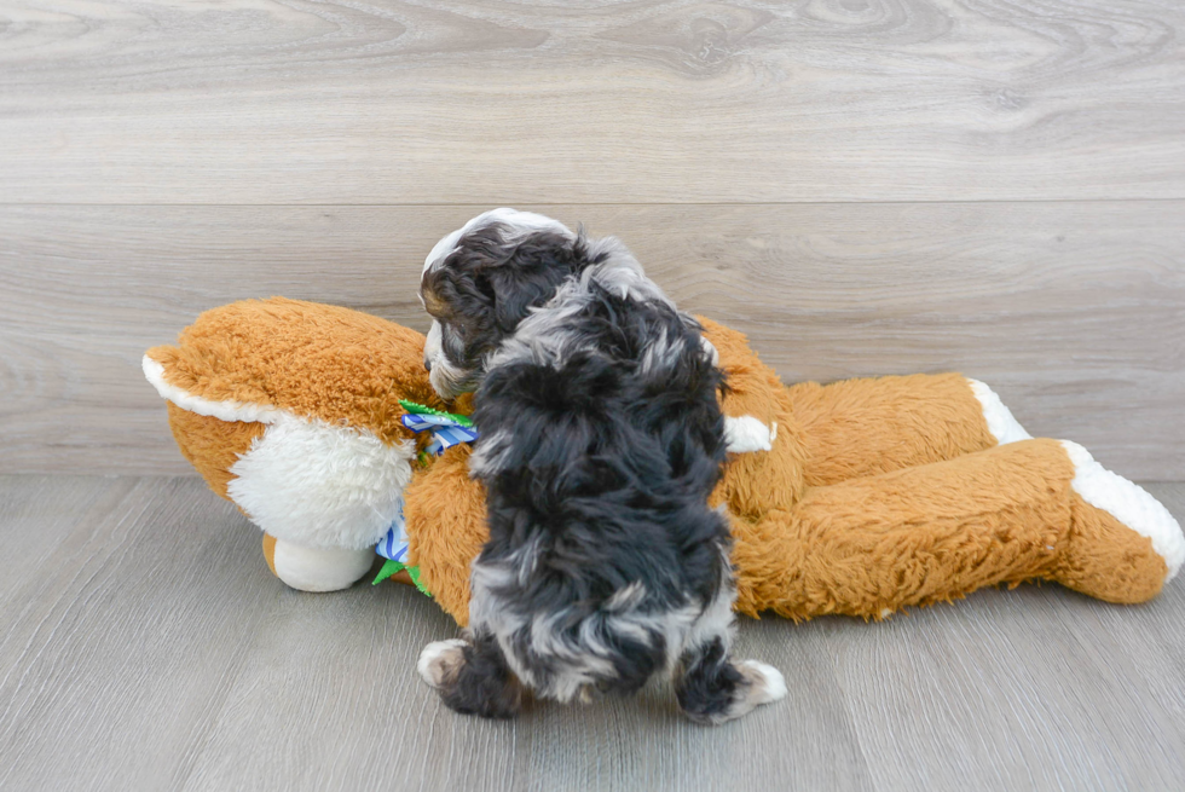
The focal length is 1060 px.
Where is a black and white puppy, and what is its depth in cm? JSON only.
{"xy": [585, 478], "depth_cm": 54.8}
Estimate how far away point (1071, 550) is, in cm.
69.6
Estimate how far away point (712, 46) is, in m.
0.75
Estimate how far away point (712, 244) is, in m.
0.79
